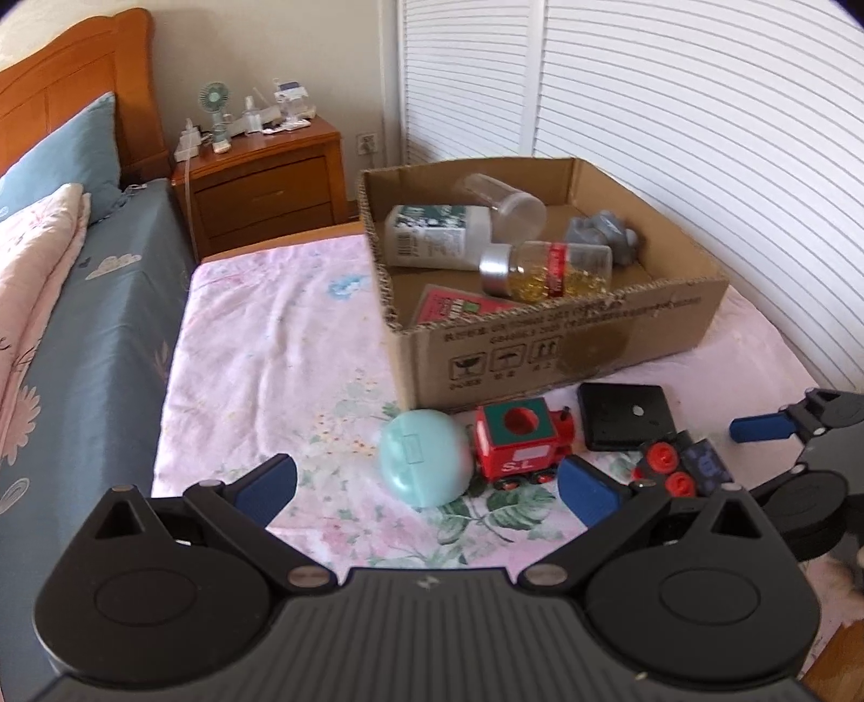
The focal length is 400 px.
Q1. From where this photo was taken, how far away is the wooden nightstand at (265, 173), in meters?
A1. 0.909 meters

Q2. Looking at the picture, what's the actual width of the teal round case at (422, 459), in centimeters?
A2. 5.1 centimeters

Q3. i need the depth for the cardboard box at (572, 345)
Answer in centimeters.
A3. 23.1 centimeters

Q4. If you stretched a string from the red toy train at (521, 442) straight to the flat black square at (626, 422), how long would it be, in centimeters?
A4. 9.6 centimeters

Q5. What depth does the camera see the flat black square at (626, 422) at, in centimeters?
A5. 23.3 centimeters

